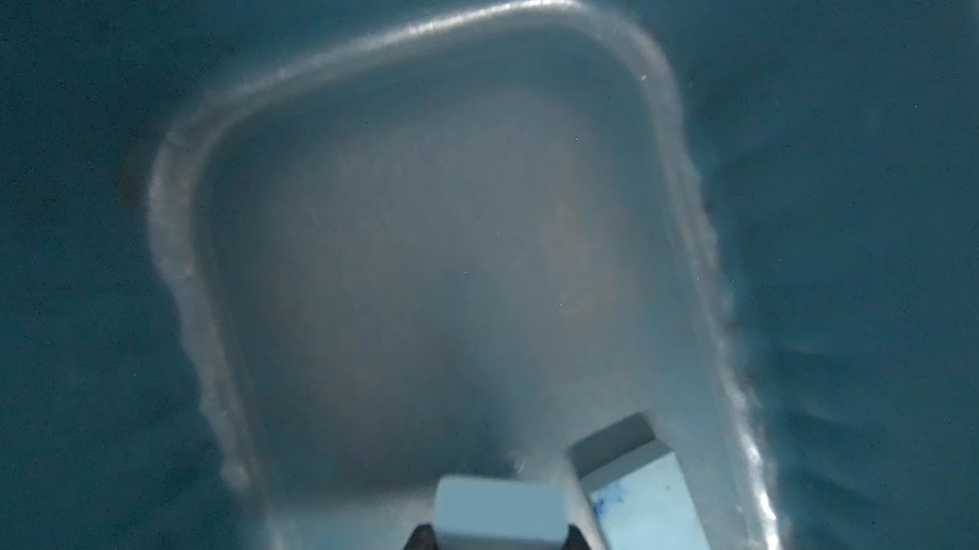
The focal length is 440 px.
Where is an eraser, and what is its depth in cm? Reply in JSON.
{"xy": [497, 518], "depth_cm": 8.6}
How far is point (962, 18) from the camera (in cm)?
6.1
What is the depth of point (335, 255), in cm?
11.2
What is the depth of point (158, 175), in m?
0.103
